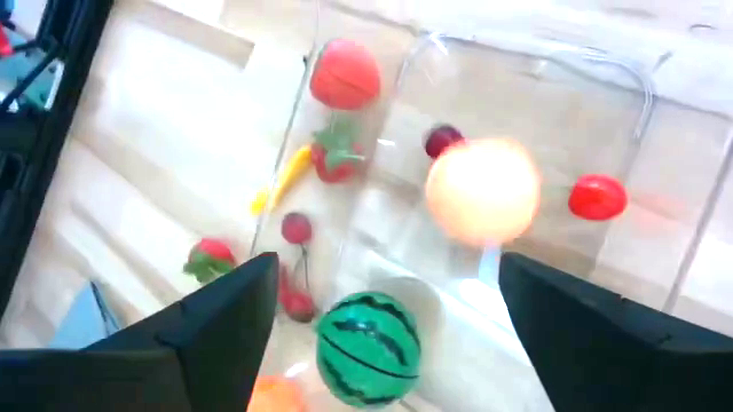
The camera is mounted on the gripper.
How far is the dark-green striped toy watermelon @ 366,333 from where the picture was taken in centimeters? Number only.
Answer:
19.0
